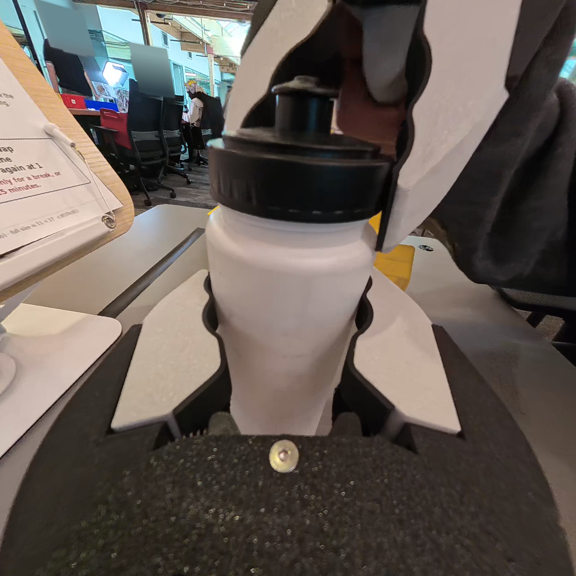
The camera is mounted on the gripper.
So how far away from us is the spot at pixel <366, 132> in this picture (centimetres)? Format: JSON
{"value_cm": 14.0}
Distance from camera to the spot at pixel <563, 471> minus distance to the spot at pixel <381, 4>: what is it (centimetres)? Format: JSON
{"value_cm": 10.1}
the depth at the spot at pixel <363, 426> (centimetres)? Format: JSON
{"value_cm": 7.2}
